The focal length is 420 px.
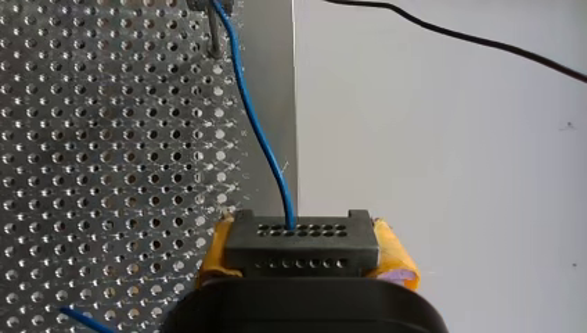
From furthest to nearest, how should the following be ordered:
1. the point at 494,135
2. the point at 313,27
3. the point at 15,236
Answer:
the point at 494,135, the point at 313,27, the point at 15,236

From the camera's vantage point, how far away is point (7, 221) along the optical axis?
36.2 cm

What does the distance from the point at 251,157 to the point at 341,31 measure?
15.8 cm

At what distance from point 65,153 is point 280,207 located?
0.197 m

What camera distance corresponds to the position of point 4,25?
364 mm

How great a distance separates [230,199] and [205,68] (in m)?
0.123

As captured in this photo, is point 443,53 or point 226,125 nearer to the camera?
point 226,125

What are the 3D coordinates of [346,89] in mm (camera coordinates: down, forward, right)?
(-89, 419, 52)

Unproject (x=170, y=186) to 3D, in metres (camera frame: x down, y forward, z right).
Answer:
(0.008, 0.382, -0.114)

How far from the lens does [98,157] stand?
0.374 m

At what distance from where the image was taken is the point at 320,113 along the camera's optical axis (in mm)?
415

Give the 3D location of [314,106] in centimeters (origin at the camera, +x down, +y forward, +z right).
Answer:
(-7.1, 41.4, 2.0)

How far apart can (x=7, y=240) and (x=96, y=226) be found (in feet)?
0.241

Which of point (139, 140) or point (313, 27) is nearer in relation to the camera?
point (139, 140)

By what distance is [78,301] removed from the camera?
369 millimetres

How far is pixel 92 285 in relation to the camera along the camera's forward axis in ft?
1.218

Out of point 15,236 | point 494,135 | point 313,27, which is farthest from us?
point 494,135

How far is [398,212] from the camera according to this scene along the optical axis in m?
0.423

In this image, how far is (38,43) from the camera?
0.368 m

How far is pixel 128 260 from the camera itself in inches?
14.79

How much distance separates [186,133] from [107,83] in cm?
8.1

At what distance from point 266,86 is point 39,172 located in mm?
215
